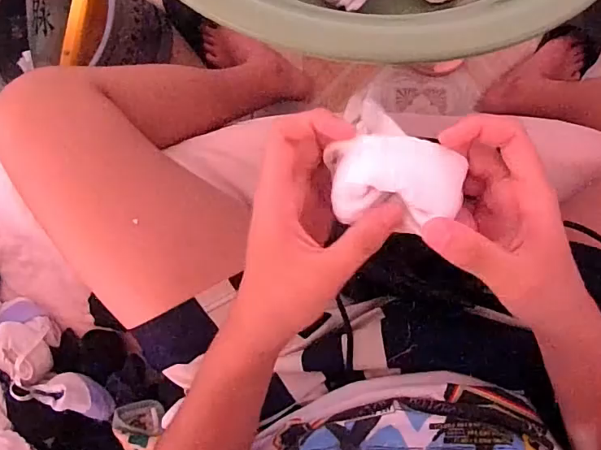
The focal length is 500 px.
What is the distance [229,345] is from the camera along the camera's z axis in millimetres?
307

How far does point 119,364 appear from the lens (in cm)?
55.7

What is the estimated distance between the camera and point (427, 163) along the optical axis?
0.855ft

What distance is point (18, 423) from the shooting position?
50.7cm

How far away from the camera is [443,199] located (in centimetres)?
26.5

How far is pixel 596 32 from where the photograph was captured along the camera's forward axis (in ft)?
2.440

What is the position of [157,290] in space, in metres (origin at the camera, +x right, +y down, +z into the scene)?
(-0.128, 0.062, 0.438)

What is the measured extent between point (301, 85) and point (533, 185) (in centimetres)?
61.1

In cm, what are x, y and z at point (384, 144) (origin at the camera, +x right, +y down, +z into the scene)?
(4.5, -4.3, 26.2)

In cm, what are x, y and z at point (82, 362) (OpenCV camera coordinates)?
(-26.4, 17.5, 55.5)

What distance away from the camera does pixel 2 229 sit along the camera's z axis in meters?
0.600

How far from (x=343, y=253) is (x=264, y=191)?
0.179 feet

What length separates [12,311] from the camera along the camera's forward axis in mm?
586

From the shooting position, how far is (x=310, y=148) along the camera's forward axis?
0.293 metres
